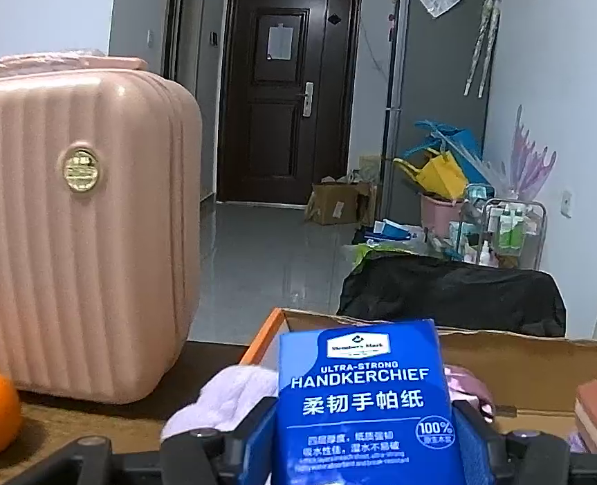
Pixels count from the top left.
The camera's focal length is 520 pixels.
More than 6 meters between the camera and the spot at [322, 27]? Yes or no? no
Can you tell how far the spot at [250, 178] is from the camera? about 4.79 meters
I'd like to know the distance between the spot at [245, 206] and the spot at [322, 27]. about 1.76 meters
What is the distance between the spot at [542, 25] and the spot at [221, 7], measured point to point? about 3.16 meters
